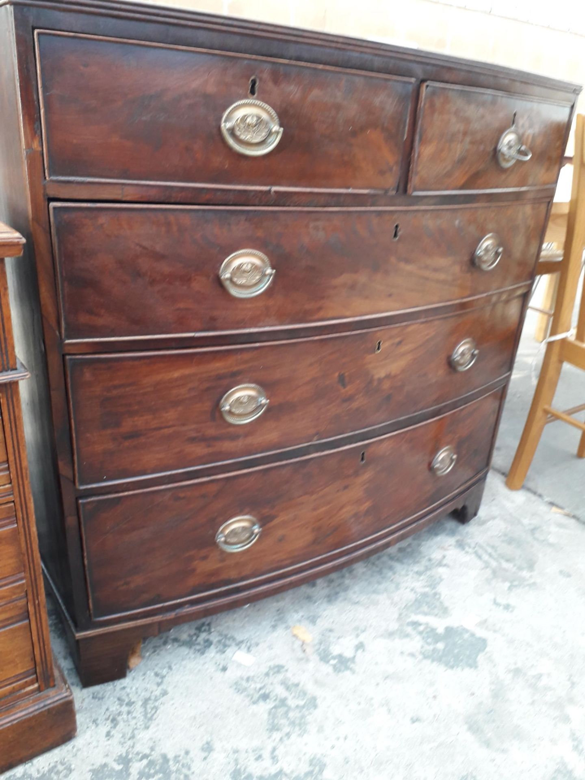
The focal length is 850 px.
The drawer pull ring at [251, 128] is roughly 0.3 feet across.
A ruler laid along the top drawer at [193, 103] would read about 1.7 feet.
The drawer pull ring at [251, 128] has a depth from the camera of 4.0 feet.
